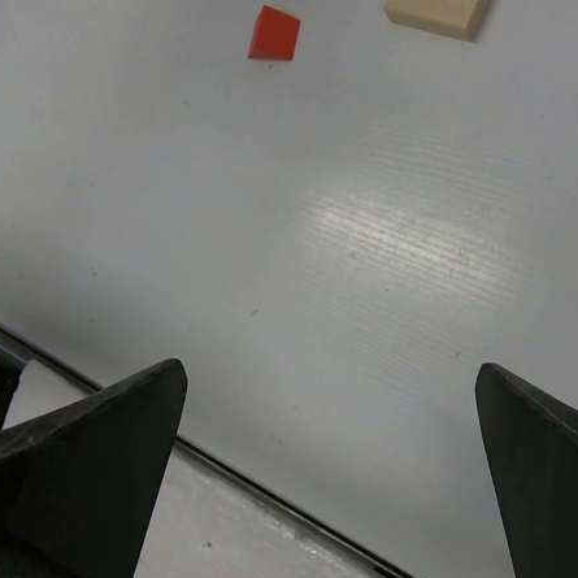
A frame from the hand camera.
**Do I correct left or right to get aligned with the pale tan block located at (442,22)? Answer in a sentence.**
In this image, the pale tan block located at (442,22) sits on the gripper's right.

**Left or right: which way must the jaws travel to line up with the small red block located at (277,29)? Answer in a sentence.**
To center on the small red block located at (277,29), the arm must translate left.

**Robot self-check: advance 360 mm in gripper direction; still short of the pale tan block located at (442,22)?**
No

**Along the approach direction, how far must the gripper still advance to reach the small red block located at (277,29)? Answer in a sentence.**
To be level with the small red block located at (277,29), the gripper must still advance 298 mm.

